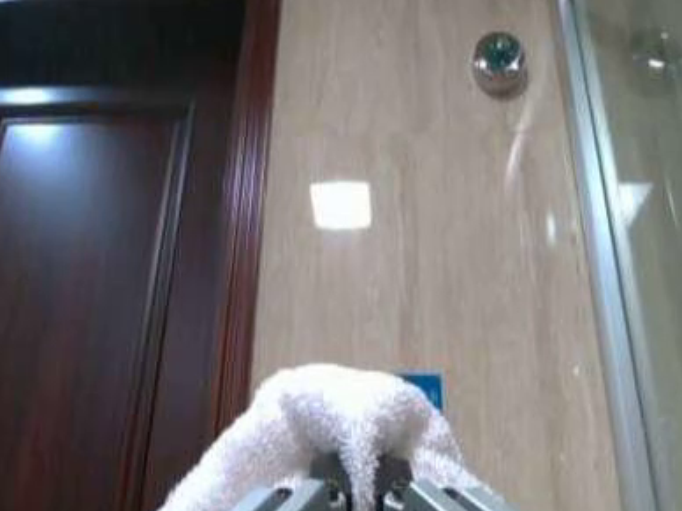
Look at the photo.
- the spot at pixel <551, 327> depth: 81.2 cm
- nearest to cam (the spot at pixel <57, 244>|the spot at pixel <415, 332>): The spot at pixel <415, 332>
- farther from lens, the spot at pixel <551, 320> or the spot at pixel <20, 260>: The spot at pixel <20, 260>
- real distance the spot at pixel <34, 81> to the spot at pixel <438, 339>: 94.1 cm
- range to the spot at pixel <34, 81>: 119.2 cm
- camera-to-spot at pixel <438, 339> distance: 81.7 cm
